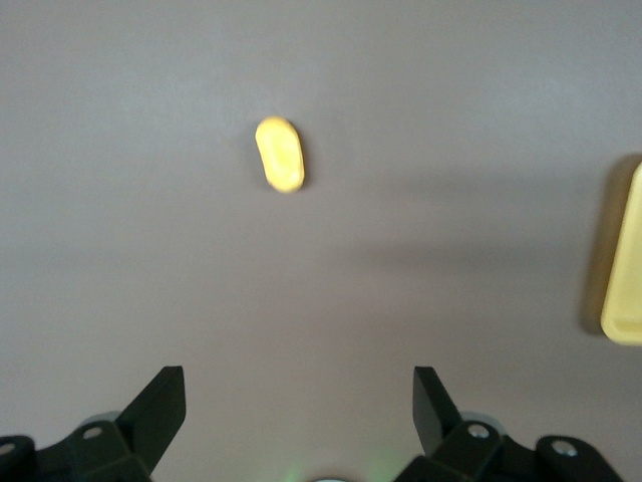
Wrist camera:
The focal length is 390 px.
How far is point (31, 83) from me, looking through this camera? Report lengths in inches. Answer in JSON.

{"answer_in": 20.4}

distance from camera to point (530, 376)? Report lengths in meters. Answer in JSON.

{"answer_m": 0.579}

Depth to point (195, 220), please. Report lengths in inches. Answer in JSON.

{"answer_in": 21.7}

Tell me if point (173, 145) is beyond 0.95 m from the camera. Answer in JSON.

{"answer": false}

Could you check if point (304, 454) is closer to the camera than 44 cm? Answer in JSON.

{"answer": false}

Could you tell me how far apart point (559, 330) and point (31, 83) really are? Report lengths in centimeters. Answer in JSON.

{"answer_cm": 81.0}

